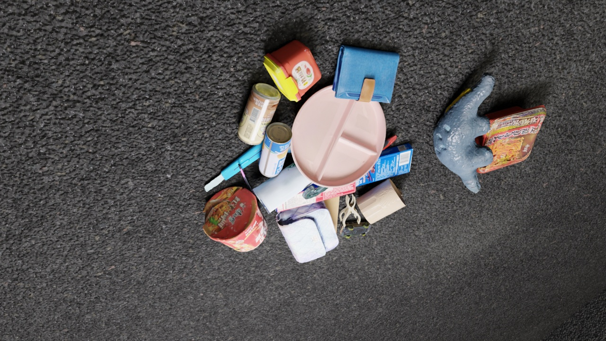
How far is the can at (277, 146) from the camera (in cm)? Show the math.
Edge pixels: (280, 122), (269, 177)
Actual size ≈ 11.8 cm
Size in pixels = √((280 - 269)² + (177 - 122)²) = 56 px
Focal length ≈ 430 px
Depth = focal length · actual size / size in pixels = 430 · 11.8 / 56 = 90.6 cm
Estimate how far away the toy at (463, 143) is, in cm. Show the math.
Edge pixels: (482, 77), (478, 191)
Actual size ≈ 27.9 cm
Size in pixels = √((482 - 478)² + (191 - 77)²) = 114 px
Depth = focal length · actual size / size in pixels = 430 · 27.9 / 114 = 105.2 cm
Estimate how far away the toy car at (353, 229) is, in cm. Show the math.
Edge pixels: (340, 232), (370, 227)
Actual size ≈ 8.8 cm
Size in pixels = √((370 - 340)² + (232 - 227)²) = 30 px
Depth = focal length · actual size / size in pixels = 430 · 8.8 / 30 = 126.1 cm
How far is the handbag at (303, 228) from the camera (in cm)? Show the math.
Edge pixels: (298, 207), (316, 259)
Actual size ≈ 14.5 cm
Size in pixels = √((316 - 298)² + (259 - 207)²) = 55 px
Depth = focal length · actual size / size in pixels = 430 · 14.5 / 55 = 113.4 cm
